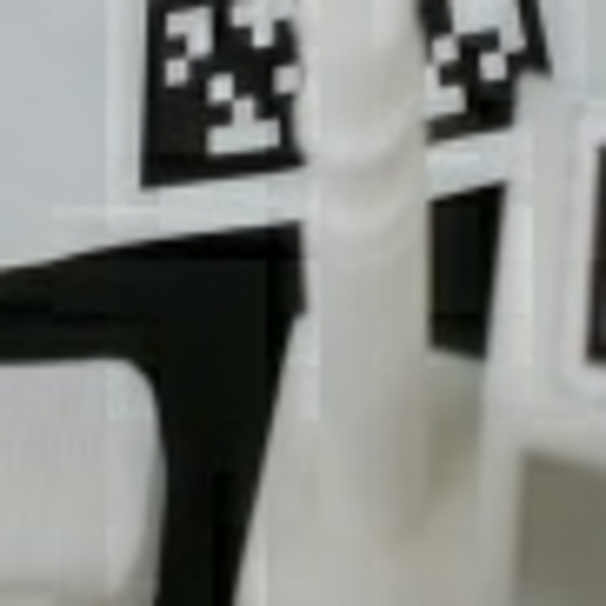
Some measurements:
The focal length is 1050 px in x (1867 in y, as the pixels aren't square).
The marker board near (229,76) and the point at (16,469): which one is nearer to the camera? the point at (16,469)
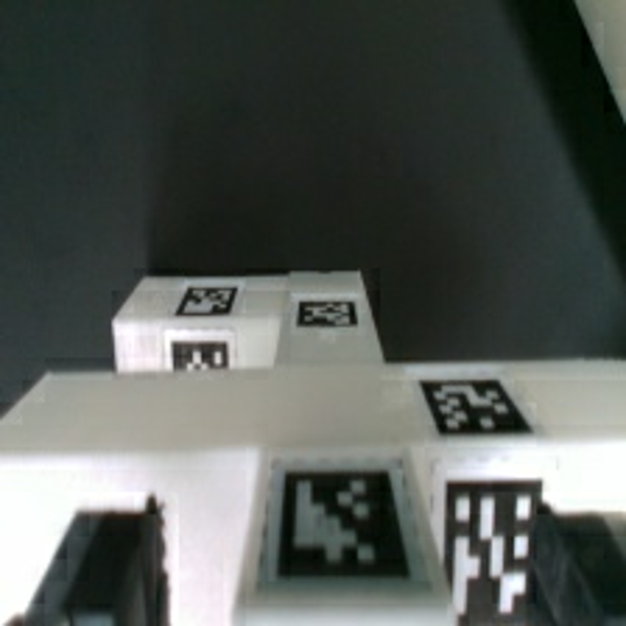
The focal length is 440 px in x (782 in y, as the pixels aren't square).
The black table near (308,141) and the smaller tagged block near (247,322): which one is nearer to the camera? the smaller tagged block
